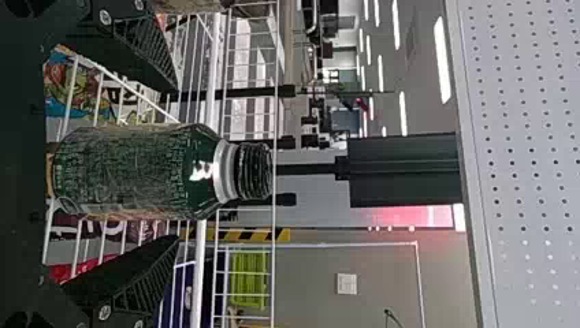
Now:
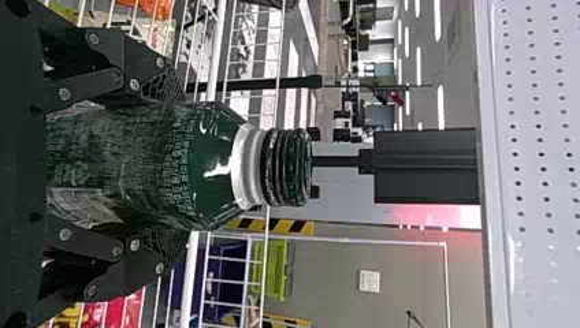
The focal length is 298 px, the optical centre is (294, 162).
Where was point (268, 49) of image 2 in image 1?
[236, 55]
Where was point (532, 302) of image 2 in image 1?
[513, 292]
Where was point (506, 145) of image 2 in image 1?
[483, 155]
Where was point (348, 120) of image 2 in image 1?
[315, 126]
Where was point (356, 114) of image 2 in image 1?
[323, 119]
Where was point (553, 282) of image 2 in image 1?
[528, 272]
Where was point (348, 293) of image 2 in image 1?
[326, 296]
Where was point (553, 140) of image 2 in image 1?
[520, 149]
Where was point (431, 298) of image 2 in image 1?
[405, 295]
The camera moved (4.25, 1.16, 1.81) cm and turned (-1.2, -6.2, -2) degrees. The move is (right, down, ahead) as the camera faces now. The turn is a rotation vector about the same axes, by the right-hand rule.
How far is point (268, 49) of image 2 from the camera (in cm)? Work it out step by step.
In image 1: (236, 55)
Lens distortion: small
Without the rotation = (236, 55) rotated by (1.2, 6.2, 2) degrees = (272, 48)
Shift in x = 272 - 268 = 4 px, too small to triangulate
Depth by eye ≈ 318.2 cm
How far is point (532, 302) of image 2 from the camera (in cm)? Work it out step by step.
In image 1: (513, 292)
Lens distortion: small
Without the rotation = (513, 292) rotated by (1.2, 6.2, 2) degrees = (559, 305)
Shift in x = 559 - 532 = 27 px
Pixels from centre = 559 - 294 = 265 px
Depth = (focal length * move right - pixels from centre * move ahead) / shift = (298 * 4.25 - 265 * 1.81) / 27 = (1266.5 - 479.65) / 27 = 786.85 / 27 = 29.1 cm
